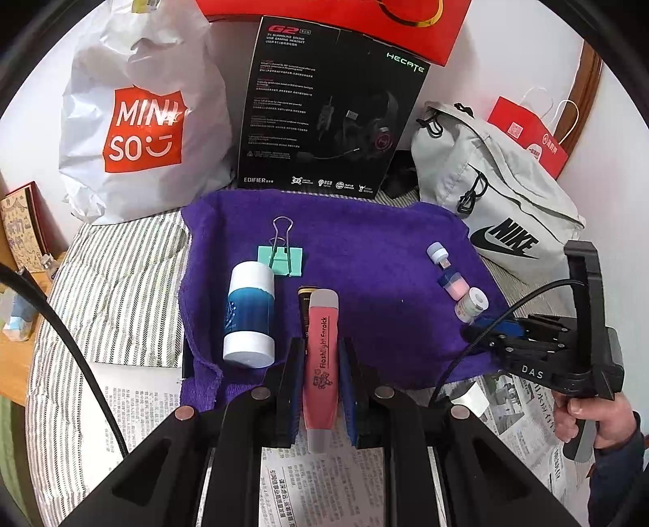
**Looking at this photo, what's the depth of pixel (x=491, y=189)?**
28.1 cm

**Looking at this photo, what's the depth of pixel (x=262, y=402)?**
7.4 cm

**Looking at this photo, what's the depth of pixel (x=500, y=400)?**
19.9 cm

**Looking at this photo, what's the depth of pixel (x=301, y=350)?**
11.2 cm

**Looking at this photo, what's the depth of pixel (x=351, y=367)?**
9.5 cm

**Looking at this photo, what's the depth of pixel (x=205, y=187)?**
27.1 cm

